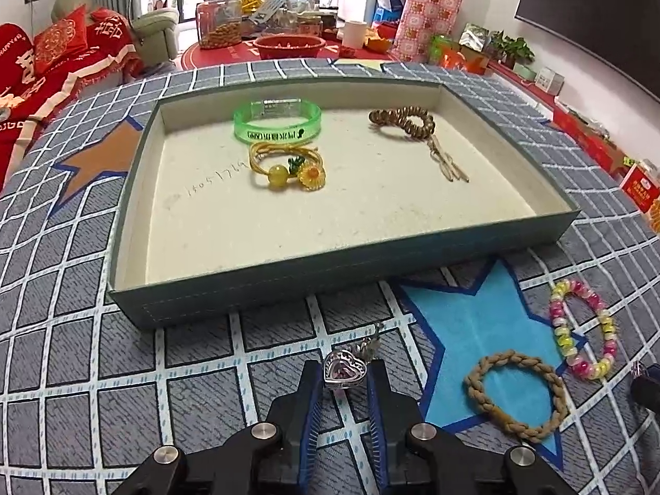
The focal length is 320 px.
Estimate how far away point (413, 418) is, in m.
0.084
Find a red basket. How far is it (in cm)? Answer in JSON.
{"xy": [288, 42], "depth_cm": 68.0}
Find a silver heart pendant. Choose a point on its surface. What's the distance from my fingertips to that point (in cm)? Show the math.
Where the fingertips would meet: pixel (345, 371), depth ≈ 13.1 cm
Silver heart pendant: pixel (346, 371), depth ≈ 13.4 cm
Forward = object depth - fingertip depth = 13.4 - 13.1 = 0.3 cm
Right of the fingertips ≈ 0.0 cm
Down from the fingertips ≈ 0.1 cm
Total distance = √(forward² + right² + down²) = √(0.3² + 0.0² + 0.1²) = 0.3 cm
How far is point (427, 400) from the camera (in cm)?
13.6
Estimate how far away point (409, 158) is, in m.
0.237
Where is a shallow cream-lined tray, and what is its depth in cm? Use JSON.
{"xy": [204, 242], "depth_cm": 16.9}
